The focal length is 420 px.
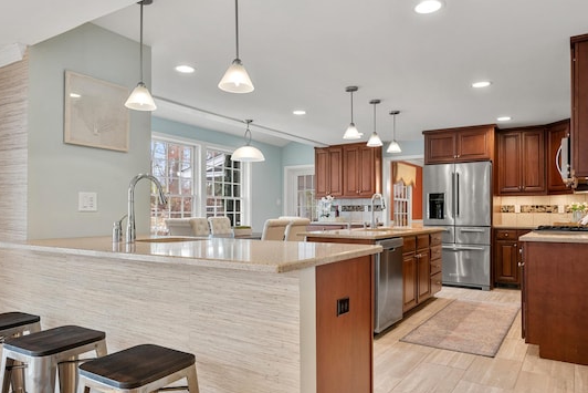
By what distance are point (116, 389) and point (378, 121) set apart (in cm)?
507

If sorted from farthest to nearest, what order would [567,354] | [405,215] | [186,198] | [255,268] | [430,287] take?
[405,215]
[186,198]
[430,287]
[567,354]
[255,268]

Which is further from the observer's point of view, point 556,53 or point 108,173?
point 556,53

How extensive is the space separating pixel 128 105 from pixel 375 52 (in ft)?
6.22

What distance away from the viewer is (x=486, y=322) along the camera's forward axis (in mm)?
4051

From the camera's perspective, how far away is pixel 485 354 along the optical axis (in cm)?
314

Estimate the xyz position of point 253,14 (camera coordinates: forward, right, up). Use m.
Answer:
(2.68, -0.26, 1.14)

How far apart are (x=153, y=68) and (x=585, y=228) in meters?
4.30

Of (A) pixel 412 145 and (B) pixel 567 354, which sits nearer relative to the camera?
(B) pixel 567 354

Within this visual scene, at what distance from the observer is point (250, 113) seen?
17.7 feet

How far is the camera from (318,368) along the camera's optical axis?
157cm

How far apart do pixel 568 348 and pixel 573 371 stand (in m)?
0.19

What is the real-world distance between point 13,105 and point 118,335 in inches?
57.1

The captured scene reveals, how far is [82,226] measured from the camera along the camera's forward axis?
8.33 feet

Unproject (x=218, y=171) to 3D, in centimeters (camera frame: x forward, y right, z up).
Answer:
(736, -133, 44)

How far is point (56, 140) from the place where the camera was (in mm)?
2409

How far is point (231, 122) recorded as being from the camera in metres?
5.91

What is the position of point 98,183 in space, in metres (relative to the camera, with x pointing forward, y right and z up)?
(2.65, -1.24, 0.08)

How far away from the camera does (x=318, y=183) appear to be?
7.87 meters

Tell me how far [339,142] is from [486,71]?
3837mm

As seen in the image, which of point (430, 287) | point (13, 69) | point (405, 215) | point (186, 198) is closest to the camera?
point (13, 69)

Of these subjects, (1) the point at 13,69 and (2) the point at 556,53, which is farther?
(2) the point at 556,53

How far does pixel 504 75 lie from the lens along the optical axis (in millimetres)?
3860
